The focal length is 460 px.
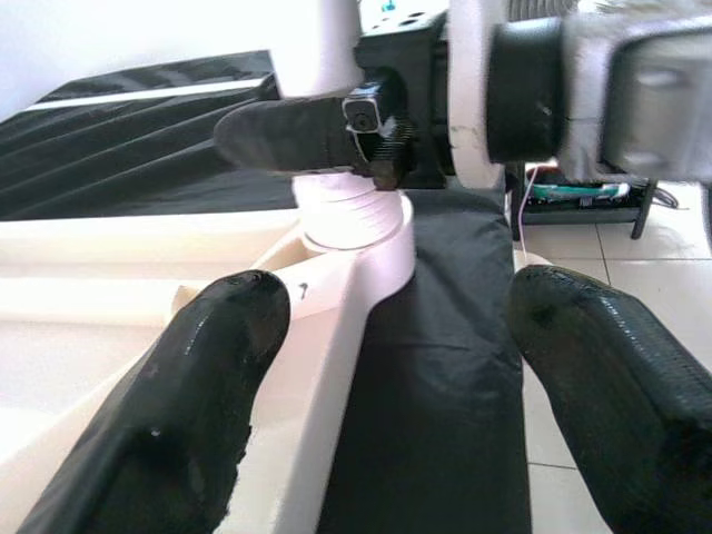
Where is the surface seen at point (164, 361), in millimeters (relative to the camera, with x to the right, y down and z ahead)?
(-28, 14, 64)

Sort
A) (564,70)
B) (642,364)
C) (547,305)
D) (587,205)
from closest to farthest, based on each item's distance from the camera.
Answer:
(642,364)
(547,305)
(564,70)
(587,205)

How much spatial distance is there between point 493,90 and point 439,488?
0.14 meters

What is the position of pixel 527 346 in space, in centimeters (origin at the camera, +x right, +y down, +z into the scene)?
(3.5, 1.7, 9.3)

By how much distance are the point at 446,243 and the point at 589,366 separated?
0.21 metres

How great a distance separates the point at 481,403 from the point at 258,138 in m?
0.14

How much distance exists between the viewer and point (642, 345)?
64 mm

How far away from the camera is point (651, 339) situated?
6.5 cm

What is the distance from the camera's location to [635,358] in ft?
0.21

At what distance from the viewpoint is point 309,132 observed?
0.16m

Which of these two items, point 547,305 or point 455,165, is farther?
point 455,165

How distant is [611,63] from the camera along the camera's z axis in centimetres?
11.2

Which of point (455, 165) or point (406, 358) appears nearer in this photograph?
point (455, 165)

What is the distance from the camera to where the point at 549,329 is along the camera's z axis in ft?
0.27

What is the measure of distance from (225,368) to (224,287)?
0.02 metres

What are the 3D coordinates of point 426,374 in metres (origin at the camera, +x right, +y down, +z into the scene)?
(0.031, 0.050, 0.208)

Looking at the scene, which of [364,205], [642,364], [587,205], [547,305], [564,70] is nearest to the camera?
[642,364]

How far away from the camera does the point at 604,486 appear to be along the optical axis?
68 mm

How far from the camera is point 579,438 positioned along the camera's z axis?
7.3 cm

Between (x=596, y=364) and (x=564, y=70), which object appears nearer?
(x=596, y=364)

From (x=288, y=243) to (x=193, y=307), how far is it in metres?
0.16

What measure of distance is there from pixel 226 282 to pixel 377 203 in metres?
0.13

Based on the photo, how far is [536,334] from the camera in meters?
0.09
